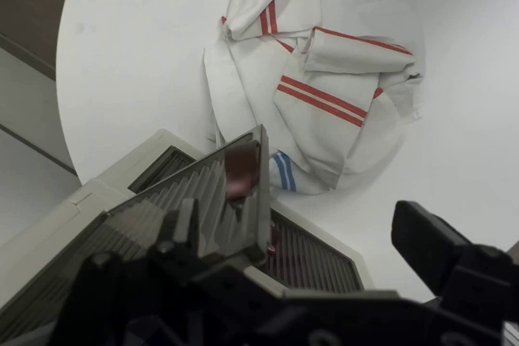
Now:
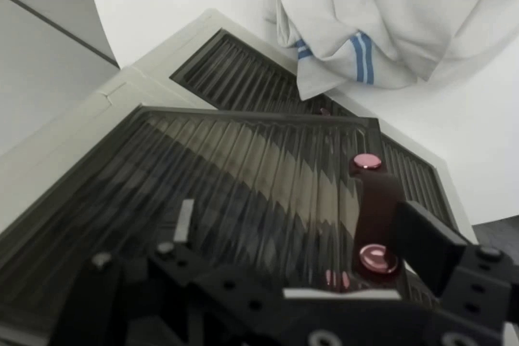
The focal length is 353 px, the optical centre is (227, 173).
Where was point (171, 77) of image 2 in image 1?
[129, 187]
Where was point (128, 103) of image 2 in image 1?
[94, 210]
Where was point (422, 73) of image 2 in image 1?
[331, 184]
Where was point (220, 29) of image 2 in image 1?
[170, 146]
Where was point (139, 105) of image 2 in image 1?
[103, 211]
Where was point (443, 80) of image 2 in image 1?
[348, 188]
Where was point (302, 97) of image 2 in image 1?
hidden
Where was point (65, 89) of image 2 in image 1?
[19, 193]
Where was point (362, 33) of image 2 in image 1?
[281, 153]
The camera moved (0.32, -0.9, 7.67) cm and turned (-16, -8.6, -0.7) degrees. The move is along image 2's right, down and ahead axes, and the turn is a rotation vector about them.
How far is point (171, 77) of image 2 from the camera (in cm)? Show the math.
Match in image 1: (129, 187)
Lens distortion: small
With the camera's turn undone = (129, 187) rotated by (16, 8.6, 0.7) degrees = (183, 87)
Shift in x = 183 - 171 = 12 px
Pixels from centre = 183 - 227 = -44 px
Depth = (focal length * move right - pixels from centre * move ahead) / shift = (353 * 0.32 - (-44) * 7.67) / 12 = (112.96 - (-337.48)) / 12 = 450.44 / 12 = 37.5 cm
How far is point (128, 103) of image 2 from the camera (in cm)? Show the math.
Match in image 1: (94, 210)
Lens distortion: small
With the camera's turn undone = (94, 210) rotated by (16, 8.6, 0.7) degrees = (151, 110)
Shift in x = 151 - 128 = 23 px
Pixels from centre = 151 - 227 = -76 px
Depth = (focal length * move right - pixels from centre * move ahead) / shift = (353 * 0.32 - (-76) * 7.67) / 23 = (112.96 - (-582.92)) / 23 = 695.88 / 23 = 30.3 cm
